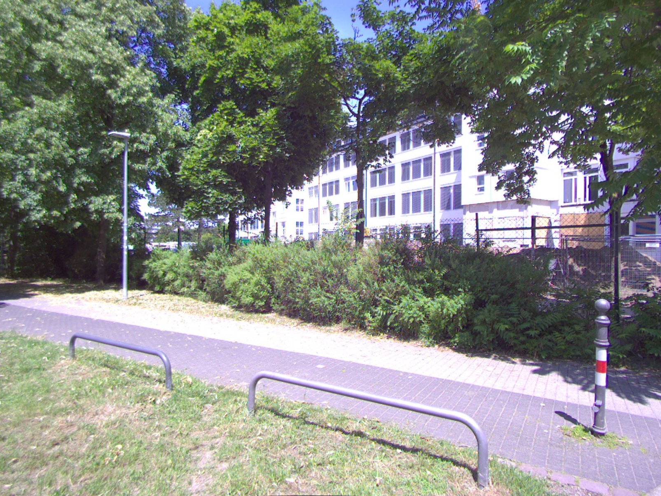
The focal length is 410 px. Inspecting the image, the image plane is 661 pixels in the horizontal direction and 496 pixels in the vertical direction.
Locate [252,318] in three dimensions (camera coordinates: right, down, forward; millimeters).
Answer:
(-1660, 1420, 8510)

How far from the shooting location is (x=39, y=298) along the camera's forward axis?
36.2 feet

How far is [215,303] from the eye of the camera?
402 inches

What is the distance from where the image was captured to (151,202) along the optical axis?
64847mm

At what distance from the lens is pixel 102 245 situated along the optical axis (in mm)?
18719

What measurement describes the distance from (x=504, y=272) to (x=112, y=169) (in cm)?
1526

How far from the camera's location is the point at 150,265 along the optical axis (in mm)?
12645

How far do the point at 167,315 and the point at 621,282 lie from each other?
14562 millimetres

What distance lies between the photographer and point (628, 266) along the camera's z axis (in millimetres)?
17324

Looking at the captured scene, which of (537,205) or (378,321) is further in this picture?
(537,205)

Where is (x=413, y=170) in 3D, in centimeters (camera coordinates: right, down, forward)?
(1051, -944, 5249)

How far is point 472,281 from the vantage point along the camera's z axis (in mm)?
6553

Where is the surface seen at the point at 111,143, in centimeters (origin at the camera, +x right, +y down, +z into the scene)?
(-640, -293, 1165)

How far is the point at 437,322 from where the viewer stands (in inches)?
263

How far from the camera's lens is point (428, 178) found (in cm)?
5031

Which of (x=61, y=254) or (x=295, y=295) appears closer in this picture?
(x=295, y=295)

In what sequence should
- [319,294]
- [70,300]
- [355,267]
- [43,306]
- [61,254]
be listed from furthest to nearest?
[61,254]
[70,300]
[43,306]
[319,294]
[355,267]

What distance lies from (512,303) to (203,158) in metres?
8.22

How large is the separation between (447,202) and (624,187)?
4384cm

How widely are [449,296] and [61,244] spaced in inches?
876

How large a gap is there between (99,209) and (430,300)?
11337mm

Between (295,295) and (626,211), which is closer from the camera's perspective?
(626,211)

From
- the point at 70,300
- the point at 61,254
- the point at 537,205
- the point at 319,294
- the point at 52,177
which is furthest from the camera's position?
the point at 537,205
